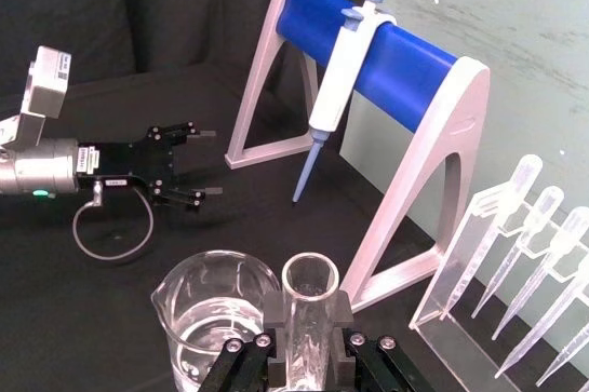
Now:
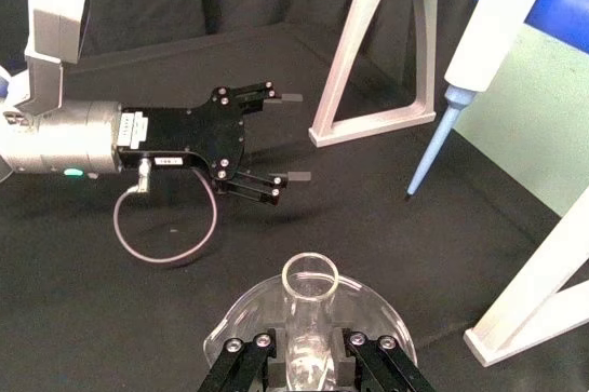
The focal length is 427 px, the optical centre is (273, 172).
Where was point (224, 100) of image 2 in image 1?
[157, 136]
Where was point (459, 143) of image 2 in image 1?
[340, 162]
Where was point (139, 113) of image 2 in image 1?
[93, 147]
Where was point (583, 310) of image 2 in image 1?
[409, 275]
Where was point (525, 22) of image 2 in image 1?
[354, 88]
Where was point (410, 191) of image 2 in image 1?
[294, 200]
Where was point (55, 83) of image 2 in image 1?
[37, 130]
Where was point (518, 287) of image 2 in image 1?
[358, 259]
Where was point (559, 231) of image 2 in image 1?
[376, 219]
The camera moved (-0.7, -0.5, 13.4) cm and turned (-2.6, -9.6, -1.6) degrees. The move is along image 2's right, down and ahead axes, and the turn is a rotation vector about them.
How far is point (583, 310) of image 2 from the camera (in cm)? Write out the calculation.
Same point in image 1: (409, 275)
Lens distortion: small
Without the rotation = (409, 275) rotated by (2.6, 9.6, 1.6) degrees = (488, 266)
Shift in x = 488 − 583 = -95 px
Pixels from centre = 488 − 273 = 215 px
Depth = (focal length × move right − pixels from centre × move ahead) ÷ shift = (427 × (-0.7) − 215 × 13.4) ÷ (-95) = (-298.9 − 2881) ÷ (-95) = -3179.9 ÷ (-95) = 33.5 cm
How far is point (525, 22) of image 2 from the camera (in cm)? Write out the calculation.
Same point in image 1: (354, 88)
Lens distortion: small
Without the rotation = (354, 88) rotated by (2.6, 9.6, 1.6) degrees = (435, 67)
Shift in x = 435 − 525 = -90 px
Pixels from centre = 435 − 273 = 162 px
Depth = (focal length × move right − pixels from centre × move ahead) ÷ shift = (427 × (-0.7) − 162 × 13.4) ÷ (-90) = (-298.9 − 2170.8) ÷ (-90) = -2469.7 ÷ (-90) = 27.4 cm
